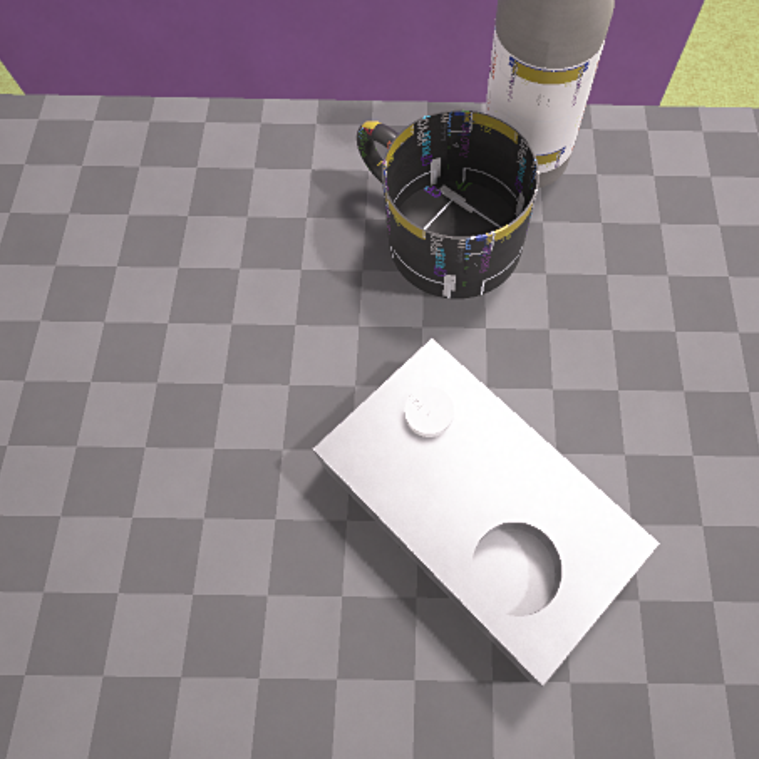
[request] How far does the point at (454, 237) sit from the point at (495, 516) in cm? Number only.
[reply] 13.1
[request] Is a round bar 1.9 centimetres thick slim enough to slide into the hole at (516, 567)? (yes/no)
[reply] Yes.
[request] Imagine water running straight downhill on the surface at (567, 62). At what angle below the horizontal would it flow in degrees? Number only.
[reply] 90
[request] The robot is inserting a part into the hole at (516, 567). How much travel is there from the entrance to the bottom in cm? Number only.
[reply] 1.8
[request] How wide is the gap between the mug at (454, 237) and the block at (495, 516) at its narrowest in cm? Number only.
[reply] 4.1
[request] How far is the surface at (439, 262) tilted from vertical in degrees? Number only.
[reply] 0
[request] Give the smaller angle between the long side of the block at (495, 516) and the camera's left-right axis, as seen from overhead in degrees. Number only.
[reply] 46
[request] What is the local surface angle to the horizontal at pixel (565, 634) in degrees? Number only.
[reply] 0
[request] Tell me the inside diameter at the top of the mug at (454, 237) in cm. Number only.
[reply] 7.7
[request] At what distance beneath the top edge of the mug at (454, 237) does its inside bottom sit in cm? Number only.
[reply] 6.0
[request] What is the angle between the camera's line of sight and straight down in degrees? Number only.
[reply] 21
